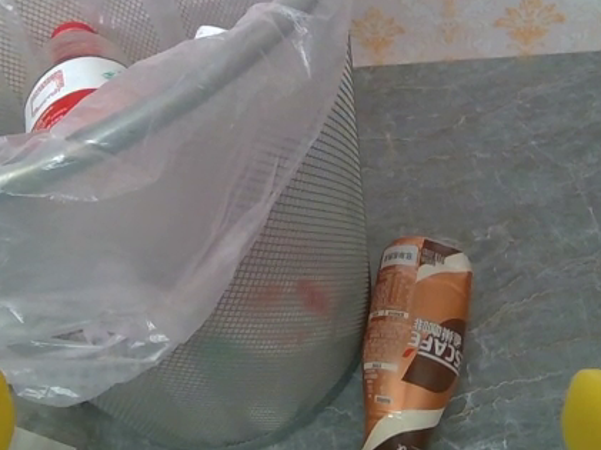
- The red-labelled bottle at (x=84, y=60) would end up on which side, left or right, if the picture were turned through 360°?
= left
- To centre the red cap at (x=72, y=25) in the photo, should the camera be panned left or right?
= left
- Is there more horizontal room between the red-labelled bottle at (x=84, y=60) and the right edge of the photo than between it and the left edge?
= yes
- Swiping the red cap at (x=72, y=25) away from the gripper: left or right, from the camera's view?
= left
